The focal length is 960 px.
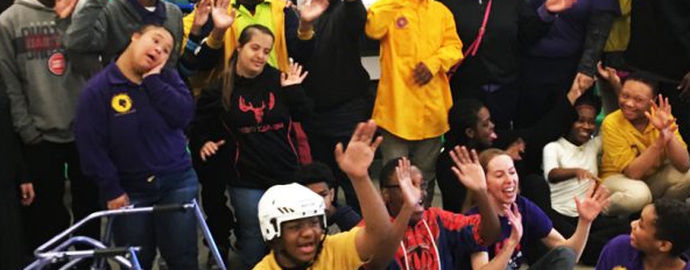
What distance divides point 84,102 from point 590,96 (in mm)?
2535

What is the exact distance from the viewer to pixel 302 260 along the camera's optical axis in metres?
2.81

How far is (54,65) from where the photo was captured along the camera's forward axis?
4089 millimetres

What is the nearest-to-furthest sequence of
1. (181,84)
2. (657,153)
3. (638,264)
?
(638,264), (181,84), (657,153)

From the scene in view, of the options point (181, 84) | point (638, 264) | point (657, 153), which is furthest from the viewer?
point (657, 153)

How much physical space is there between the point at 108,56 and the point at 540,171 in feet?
7.20

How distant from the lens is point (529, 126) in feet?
16.2

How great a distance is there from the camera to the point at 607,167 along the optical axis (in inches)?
187

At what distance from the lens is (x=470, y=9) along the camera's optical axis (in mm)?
4716

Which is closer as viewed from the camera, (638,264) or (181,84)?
(638,264)

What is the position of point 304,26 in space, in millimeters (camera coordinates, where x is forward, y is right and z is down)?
(4461, -187, -509)

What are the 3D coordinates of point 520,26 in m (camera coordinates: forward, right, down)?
(4.75, 0.88, -0.54)

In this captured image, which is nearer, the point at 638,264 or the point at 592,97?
the point at 638,264

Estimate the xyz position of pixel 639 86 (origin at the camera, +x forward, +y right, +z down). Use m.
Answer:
(4.55, 1.41, -0.23)

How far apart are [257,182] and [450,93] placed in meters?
1.20

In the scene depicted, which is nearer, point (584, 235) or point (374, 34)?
point (584, 235)

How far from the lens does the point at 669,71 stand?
4749 millimetres

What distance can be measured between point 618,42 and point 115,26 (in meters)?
2.59

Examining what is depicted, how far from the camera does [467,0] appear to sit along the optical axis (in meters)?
4.73

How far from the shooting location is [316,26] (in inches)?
183

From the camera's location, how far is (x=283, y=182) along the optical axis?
4.07 meters

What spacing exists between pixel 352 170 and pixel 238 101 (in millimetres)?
1412

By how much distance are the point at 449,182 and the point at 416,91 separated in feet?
1.62
